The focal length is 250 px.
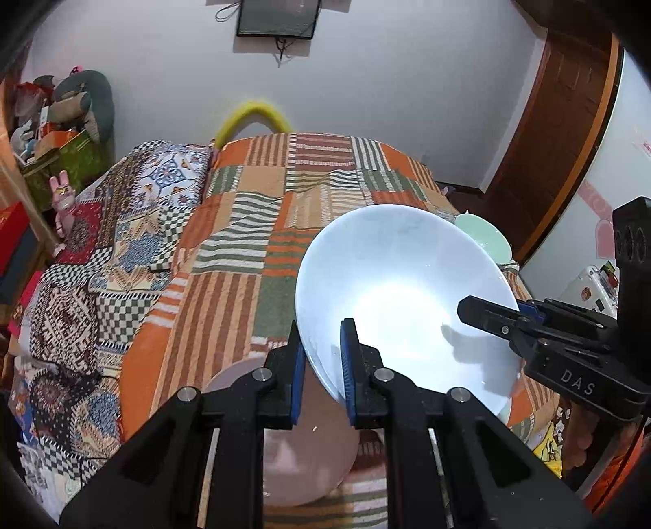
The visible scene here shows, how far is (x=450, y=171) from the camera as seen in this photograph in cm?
190.2

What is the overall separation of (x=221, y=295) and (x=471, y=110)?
83.27 inches

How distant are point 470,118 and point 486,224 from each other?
5.524 feet

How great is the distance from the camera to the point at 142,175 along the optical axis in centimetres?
52.1

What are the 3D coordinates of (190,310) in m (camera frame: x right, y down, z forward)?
(-0.196, 0.069, 0.318)

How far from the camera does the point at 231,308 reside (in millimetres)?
326

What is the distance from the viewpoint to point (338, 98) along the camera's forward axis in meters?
1.264

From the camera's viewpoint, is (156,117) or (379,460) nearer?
(379,460)

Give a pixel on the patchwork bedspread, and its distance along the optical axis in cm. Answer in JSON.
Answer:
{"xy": [244, 228], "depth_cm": 45.6}

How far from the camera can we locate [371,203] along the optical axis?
55.1cm

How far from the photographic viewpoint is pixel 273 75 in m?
1.067

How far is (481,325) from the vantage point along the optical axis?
130mm

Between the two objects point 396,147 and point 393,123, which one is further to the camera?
point 396,147

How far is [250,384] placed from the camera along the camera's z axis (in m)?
0.071

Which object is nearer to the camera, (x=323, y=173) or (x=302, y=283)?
(x=302, y=283)

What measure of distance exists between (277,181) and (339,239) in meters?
0.539

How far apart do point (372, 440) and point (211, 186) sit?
644 millimetres

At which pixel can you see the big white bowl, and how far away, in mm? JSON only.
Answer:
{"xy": [406, 293], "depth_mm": 172}

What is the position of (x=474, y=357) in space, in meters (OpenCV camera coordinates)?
(0.099, 0.064, 0.139)

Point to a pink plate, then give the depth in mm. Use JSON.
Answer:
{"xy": [310, 460], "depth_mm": 202}
